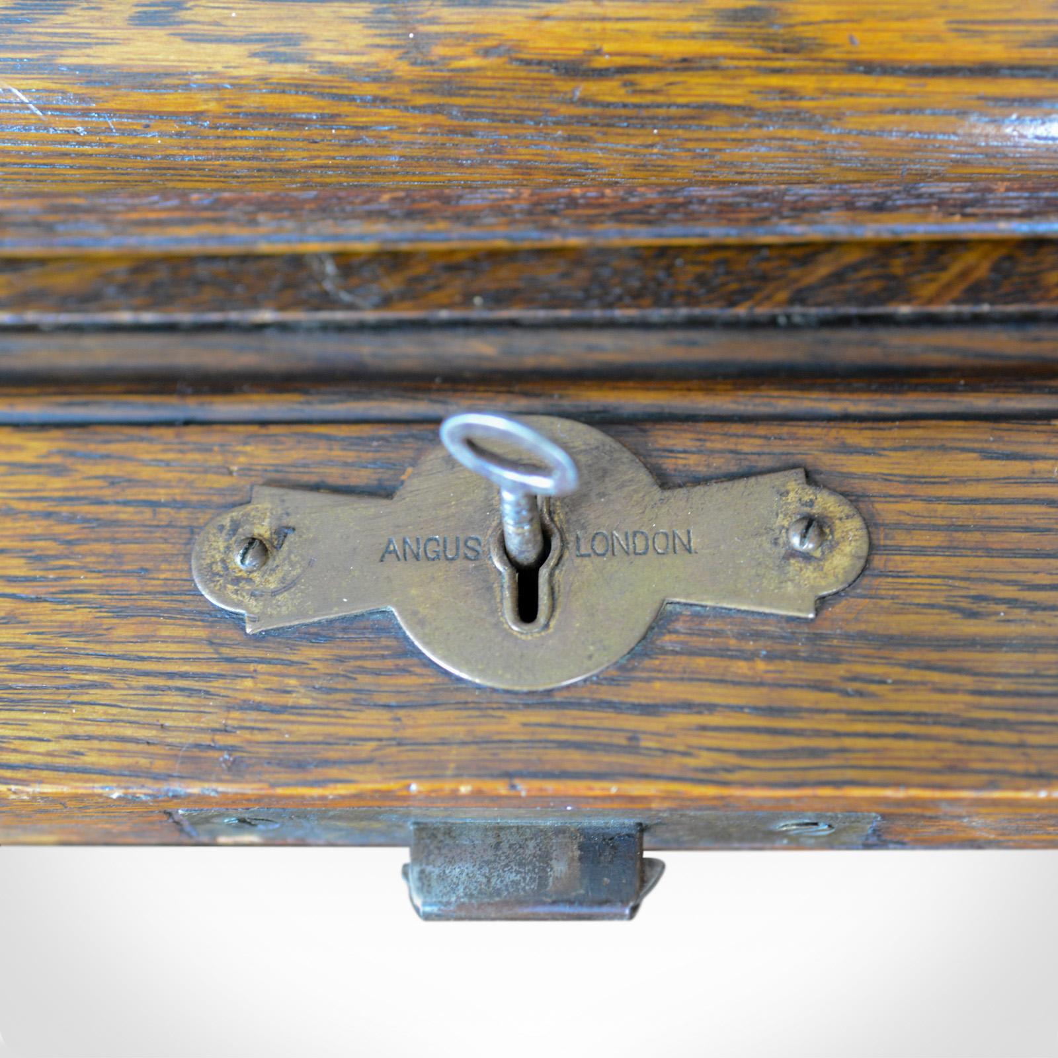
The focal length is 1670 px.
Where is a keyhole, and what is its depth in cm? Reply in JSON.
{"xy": [528, 579], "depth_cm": 21.7}
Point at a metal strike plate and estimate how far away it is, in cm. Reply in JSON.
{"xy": [574, 581], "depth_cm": 21.4}
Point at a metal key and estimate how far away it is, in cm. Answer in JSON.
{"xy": [513, 474], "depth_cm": 19.7}
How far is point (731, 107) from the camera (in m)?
0.22
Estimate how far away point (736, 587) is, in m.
0.21
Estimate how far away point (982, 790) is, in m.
0.20
